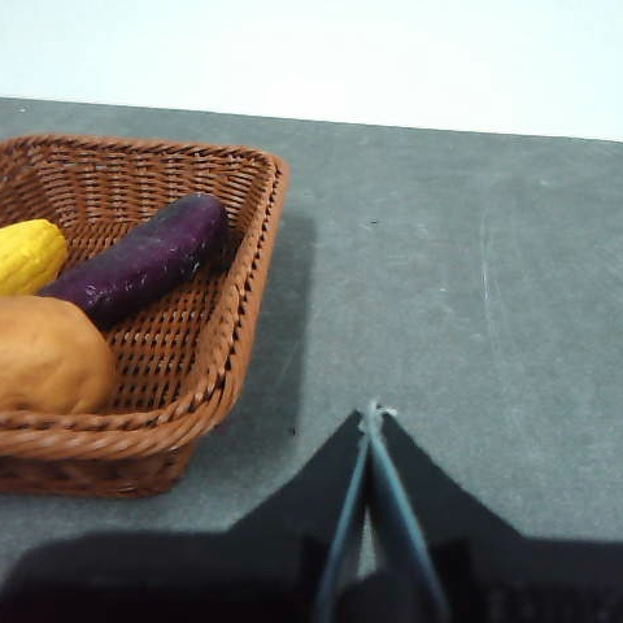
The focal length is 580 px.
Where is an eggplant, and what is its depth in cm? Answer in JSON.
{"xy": [162, 252], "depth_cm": 32.8}
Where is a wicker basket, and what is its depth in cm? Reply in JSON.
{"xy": [182, 351], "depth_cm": 31.7}
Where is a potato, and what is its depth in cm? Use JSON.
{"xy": [30, 353], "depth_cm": 21.8}
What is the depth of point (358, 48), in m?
0.655
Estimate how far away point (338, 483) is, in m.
0.093
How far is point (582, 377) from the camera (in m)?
0.346
